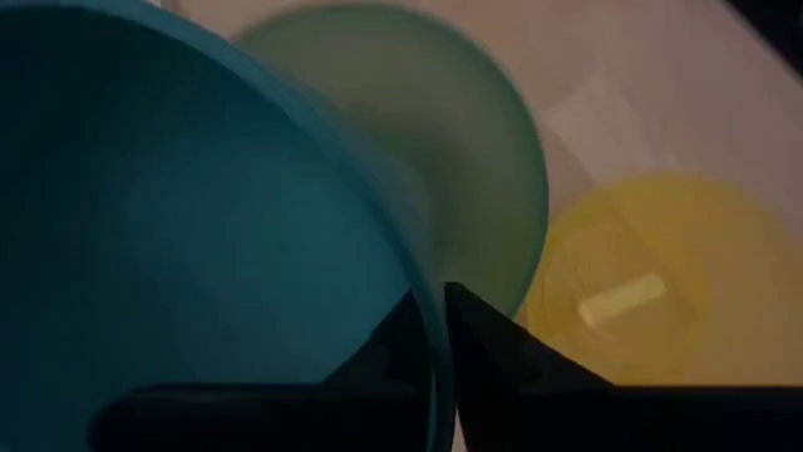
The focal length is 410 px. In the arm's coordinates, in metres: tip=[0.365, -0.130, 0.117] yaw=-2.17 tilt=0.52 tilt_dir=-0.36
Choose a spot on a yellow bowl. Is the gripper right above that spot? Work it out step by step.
Yellow bowl: pixel (634, 283)
Spot straight below the gripper: (451, 296)
Error right in the picture ~ 0.098 m
Error up in the picture ~ 0.007 m
Picture right, in the arm's axes = (cos(yaw), sin(yaw)) = (cos(-2.17), sin(-2.17)) = (-0.564, -0.826)
Picture up, in the arm's axes = (-sin(yaw), cos(yaw)) = (0.826, -0.564)
Move = error right * picture right + error up * picture up = 0.098 * (-0.564, -0.826) + 0.007 * (0.826, -0.564) = (-0.049, -0.085) m
Goal = tip + move = (0.365, -0.130) + (-0.049, -0.085) = (0.316, -0.215) m
Distance to move = sqrt((-0.049)**2 + (-0.085)**2) = 0.098 m
Lined up (within 0.02 m)? 0.098 >= 0.02, so no
